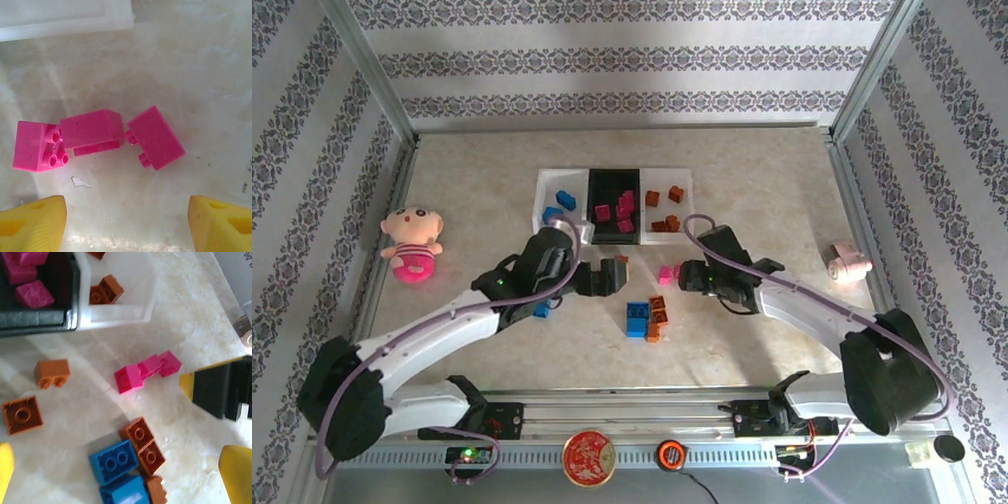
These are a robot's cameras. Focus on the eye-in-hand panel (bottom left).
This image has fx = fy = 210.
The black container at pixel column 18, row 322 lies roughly 6.9 inches from the fingertips.
